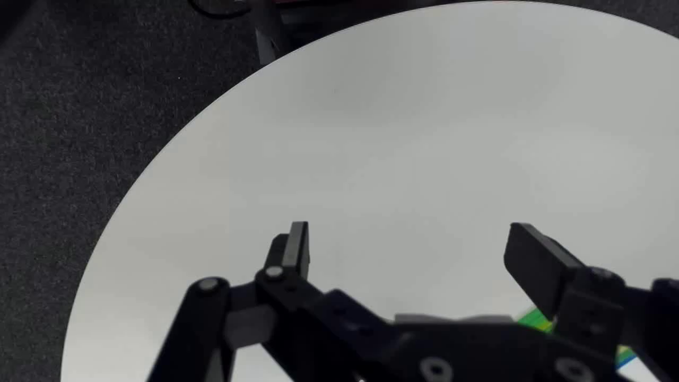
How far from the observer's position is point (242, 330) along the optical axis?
4.28 inches

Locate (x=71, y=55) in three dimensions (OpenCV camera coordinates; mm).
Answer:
(-923, -474, 1280)

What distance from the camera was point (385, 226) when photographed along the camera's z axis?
0.481 metres

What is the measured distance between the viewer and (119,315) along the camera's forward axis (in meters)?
0.495

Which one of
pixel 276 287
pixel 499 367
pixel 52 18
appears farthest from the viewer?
pixel 52 18

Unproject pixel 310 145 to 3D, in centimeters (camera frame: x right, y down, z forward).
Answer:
(-3.0, -5.8, 46.1)

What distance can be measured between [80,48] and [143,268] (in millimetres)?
1182

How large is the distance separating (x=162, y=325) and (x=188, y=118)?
3.217 ft

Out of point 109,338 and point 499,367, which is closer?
point 499,367

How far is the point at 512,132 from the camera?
46.4cm

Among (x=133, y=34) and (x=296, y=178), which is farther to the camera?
(x=133, y=34)

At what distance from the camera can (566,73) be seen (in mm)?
452

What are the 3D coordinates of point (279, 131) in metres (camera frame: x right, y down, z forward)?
(-0.068, -0.074, 0.457)

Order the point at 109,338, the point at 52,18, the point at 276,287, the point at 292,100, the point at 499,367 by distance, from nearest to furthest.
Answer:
the point at 499,367 → the point at 276,287 → the point at 292,100 → the point at 109,338 → the point at 52,18

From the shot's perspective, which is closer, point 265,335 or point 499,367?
point 499,367

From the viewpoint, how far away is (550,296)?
0.421 ft

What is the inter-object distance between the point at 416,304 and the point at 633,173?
334 millimetres

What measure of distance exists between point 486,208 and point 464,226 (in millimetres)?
37

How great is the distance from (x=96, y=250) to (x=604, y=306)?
1.793 feet

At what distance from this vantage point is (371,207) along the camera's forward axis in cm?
47.6

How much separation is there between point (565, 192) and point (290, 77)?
38.6 centimetres

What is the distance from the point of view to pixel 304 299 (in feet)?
0.333

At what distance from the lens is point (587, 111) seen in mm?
461
